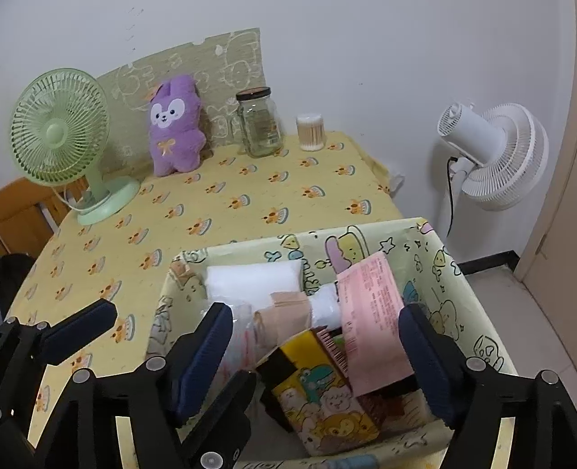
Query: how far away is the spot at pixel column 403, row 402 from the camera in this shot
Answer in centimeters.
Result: 12.8
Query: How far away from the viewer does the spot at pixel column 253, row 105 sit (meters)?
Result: 0.497
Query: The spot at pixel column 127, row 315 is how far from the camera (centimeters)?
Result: 28.3
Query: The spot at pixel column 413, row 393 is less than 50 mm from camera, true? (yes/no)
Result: No.
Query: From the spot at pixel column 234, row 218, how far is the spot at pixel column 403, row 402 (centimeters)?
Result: 33.2
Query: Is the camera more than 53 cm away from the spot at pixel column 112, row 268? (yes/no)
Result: No.
